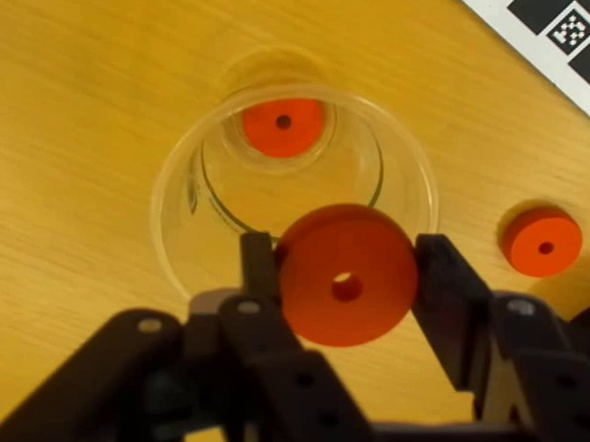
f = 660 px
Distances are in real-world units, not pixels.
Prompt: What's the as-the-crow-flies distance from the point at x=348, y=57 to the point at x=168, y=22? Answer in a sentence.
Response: It comes to 3.3 inches.

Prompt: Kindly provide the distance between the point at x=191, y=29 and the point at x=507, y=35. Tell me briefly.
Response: Estimated: 5.5 inches.

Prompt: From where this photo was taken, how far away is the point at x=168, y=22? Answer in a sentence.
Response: It's 11.4 inches away.

